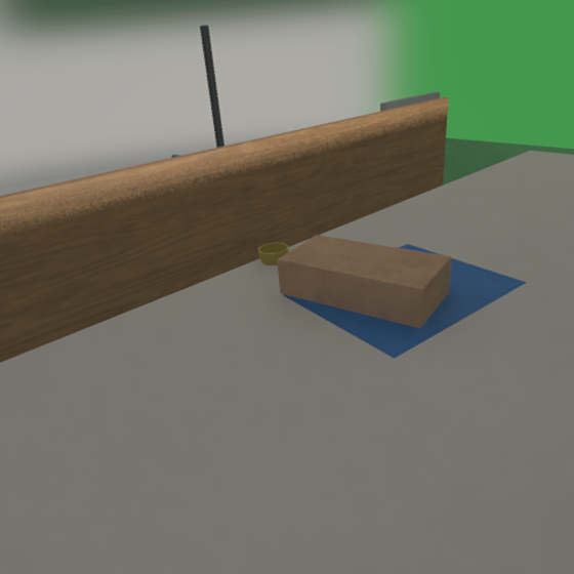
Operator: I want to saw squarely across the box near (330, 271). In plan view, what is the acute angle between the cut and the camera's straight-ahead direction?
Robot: 35 degrees
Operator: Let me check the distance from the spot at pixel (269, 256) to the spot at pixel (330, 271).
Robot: 18.4 cm
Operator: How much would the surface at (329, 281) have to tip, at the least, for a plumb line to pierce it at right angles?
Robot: 90 degrees
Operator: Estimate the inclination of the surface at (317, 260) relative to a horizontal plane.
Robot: 0 degrees
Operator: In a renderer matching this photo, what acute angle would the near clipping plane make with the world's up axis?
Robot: 26 degrees
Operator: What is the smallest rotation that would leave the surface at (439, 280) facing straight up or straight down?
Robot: 89 degrees
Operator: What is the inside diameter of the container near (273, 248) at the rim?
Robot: 4.8 cm
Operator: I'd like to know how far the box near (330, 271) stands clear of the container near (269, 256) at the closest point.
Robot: 5.7 cm
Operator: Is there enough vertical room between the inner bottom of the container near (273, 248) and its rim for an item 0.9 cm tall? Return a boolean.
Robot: true
